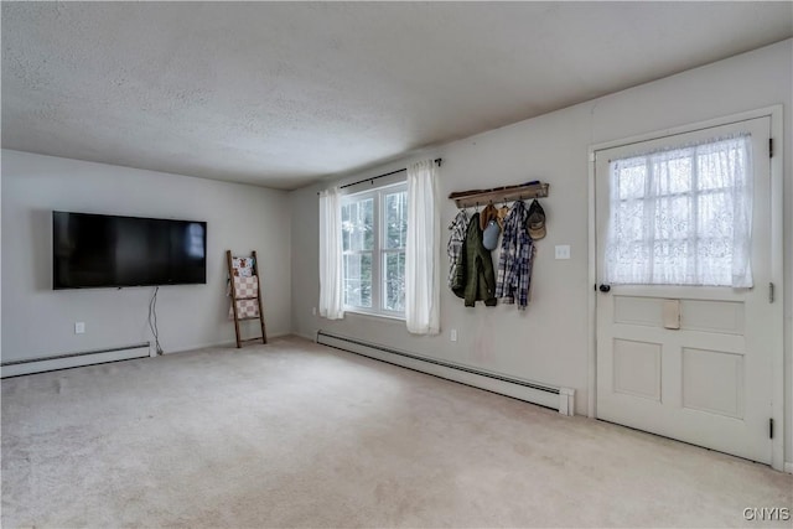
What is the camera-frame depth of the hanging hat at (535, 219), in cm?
308.6
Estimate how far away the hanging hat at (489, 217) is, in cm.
343.0
